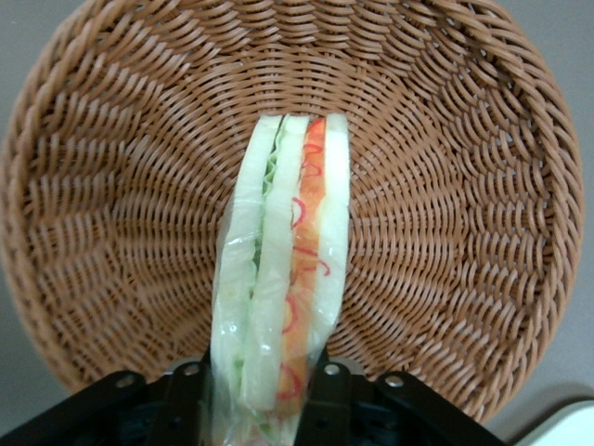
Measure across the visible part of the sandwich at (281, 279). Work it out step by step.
True span ≈ 5.0 cm
Opposite edges: (215, 276), (344, 283)
Span in the image = √((344 - 215)² + (283 - 276)²) = 129 px
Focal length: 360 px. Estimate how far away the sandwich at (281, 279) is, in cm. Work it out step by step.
Distance from the camera = focal length · true span / span in the image = 360 · 5.0 / 129 = 14.0 cm
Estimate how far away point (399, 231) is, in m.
0.22
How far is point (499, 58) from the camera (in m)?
0.16
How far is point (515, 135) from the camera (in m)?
0.18
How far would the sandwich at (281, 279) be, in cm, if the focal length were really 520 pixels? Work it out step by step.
Distance from the camera = focal length · true span / span in the image = 520 · 5.0 / 129 = 20.2 cm
